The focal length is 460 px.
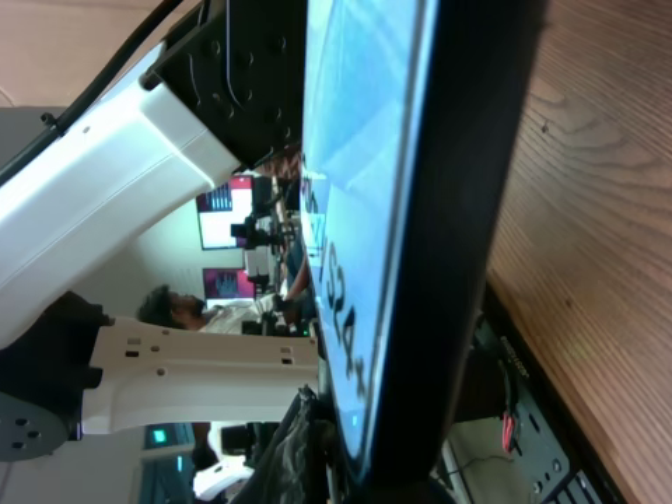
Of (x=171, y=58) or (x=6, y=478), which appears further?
(x=6, y=478)

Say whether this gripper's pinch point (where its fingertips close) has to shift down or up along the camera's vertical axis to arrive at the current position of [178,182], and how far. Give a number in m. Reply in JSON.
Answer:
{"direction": "up", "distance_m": 0.067}

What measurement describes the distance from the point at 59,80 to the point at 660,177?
0.78 meters

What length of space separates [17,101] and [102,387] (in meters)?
0.62

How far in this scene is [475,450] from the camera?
0.47 meters

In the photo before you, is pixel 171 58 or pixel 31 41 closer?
pixel 171 58

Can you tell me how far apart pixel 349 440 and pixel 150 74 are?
0.598ft

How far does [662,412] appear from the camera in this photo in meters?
0.28

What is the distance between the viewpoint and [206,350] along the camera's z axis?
12.51 inches

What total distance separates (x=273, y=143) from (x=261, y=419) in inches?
8.42

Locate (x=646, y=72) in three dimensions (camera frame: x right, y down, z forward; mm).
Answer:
(196, -114, 279)

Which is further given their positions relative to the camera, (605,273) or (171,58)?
(605,273)

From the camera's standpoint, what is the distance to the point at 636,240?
292mm

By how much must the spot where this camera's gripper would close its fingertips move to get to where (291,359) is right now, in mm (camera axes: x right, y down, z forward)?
(-34, 44, 239)

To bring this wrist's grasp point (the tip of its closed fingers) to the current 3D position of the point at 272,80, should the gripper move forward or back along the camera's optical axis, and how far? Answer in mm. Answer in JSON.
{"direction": "forward", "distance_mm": 86}

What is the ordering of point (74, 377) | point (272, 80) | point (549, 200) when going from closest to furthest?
1. point (272, 80)
2. point (74, 377)
3. point (549, 200)

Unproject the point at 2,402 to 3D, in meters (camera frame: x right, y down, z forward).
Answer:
(-0.186, 0.084, 0.256)

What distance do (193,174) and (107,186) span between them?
0.135ft

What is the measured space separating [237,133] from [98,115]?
66mm

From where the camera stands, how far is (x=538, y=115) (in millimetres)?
384

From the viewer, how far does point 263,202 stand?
303.9cm

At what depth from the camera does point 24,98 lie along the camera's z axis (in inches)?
27.42

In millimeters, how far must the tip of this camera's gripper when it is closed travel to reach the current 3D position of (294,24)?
141

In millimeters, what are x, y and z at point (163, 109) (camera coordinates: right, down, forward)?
(-73, -60, 193)

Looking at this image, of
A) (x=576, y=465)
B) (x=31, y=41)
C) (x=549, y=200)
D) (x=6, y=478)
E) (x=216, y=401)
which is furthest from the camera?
(x=6, y=478)

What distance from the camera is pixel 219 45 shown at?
180 mm

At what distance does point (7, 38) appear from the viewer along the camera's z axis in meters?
0.65
